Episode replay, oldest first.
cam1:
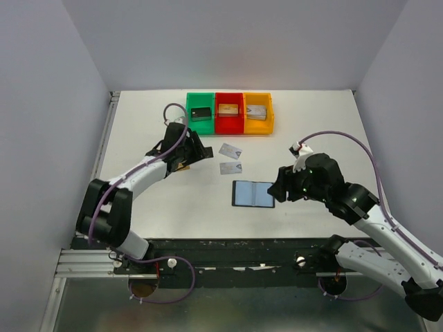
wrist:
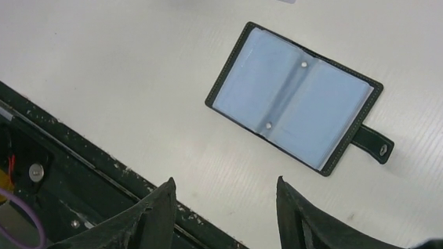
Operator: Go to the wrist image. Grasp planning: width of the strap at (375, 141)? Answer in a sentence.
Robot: I'd put it at 0.020m.
